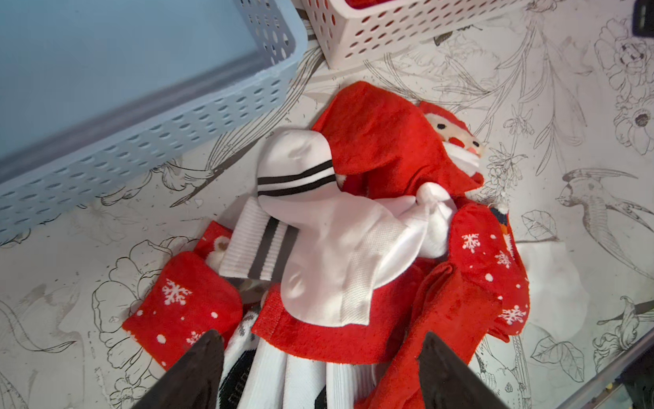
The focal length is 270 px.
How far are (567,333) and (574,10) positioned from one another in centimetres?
37.1

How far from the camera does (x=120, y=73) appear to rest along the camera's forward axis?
233 millimetres

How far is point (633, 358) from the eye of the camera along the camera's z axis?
0.306 meters

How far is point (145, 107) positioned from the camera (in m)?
0.233

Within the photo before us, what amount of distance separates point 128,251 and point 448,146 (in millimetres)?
300

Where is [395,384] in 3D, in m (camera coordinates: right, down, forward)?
(0.047, 0.117, 0.191)

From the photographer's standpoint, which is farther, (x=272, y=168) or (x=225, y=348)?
(x=272, y=168)

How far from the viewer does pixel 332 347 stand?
18.9 cm

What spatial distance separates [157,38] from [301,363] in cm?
29.4

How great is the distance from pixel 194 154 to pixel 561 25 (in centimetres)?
46.2

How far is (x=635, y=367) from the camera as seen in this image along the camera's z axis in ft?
0.993

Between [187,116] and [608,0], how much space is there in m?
0.541

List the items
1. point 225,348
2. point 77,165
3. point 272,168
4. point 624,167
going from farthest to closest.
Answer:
point 624,167 > point 272,168 > point 225,348 > point 77,165

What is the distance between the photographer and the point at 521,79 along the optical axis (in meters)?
0.317

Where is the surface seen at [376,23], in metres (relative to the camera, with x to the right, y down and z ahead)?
(0.040, -0.137, 0.211)

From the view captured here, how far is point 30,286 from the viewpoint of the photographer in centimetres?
20.9

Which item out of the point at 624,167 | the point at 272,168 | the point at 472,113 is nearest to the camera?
the point at 272,168

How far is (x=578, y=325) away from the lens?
285 millimetres

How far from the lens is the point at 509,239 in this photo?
0.895 feet

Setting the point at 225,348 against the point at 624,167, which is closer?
the point at 225,348

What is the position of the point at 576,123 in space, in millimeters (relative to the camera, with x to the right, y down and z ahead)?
(302, -92, 325)

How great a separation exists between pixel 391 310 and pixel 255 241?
0.116 metres

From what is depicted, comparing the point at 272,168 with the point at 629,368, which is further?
the point at 629,368
